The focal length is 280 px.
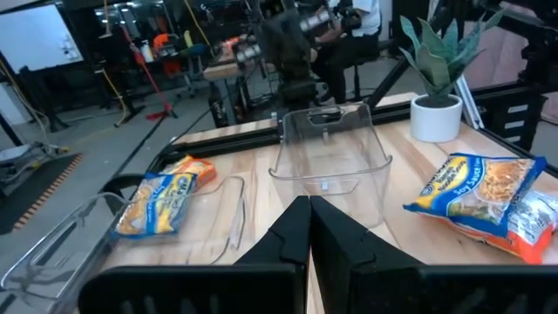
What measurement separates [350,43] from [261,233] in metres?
1.875

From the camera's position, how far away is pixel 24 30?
10.605 ft

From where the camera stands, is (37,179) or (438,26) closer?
(438,26)

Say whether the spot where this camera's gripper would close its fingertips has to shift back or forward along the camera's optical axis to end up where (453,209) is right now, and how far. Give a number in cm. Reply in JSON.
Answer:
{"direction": "forward", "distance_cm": 22.7}

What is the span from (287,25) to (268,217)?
1.111ft

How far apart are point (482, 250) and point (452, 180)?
0.092m

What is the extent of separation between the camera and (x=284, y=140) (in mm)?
513

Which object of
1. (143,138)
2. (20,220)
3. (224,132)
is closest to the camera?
(224,132)

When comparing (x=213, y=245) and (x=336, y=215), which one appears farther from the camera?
(x=213, y=245)

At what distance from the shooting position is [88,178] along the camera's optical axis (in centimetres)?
245.5

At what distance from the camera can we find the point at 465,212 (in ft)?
1.072

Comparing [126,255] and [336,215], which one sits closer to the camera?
[336,215]

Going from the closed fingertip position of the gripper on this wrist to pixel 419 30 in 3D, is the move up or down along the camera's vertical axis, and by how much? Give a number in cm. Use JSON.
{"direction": "up", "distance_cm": 27.3}

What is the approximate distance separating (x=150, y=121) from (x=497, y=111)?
3.632 meters

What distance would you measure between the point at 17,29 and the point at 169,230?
4273 millimetres

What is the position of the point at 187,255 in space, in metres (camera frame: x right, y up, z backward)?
(-0.143, -0.148, -0.429)

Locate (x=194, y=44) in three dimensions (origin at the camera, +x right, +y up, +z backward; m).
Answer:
(-1.062, 1.400, -3.443)

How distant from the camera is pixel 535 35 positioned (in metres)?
0.655

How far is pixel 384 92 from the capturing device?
2.205 feet

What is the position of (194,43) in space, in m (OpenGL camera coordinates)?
(-1.071, 1.433, -3.472)

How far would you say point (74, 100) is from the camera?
12.168 ft

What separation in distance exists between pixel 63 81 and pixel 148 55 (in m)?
1.257

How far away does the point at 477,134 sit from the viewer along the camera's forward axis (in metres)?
0.592

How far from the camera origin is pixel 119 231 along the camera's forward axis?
18.62 inches

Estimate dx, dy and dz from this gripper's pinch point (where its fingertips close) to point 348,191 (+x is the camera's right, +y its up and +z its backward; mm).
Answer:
(79, -24, -267)

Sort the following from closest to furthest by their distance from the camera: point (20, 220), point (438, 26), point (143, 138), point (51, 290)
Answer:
point (51, 290) < point (438, 26) < point (20, 220) < point (143, 138)

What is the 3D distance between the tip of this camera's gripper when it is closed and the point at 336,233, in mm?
37
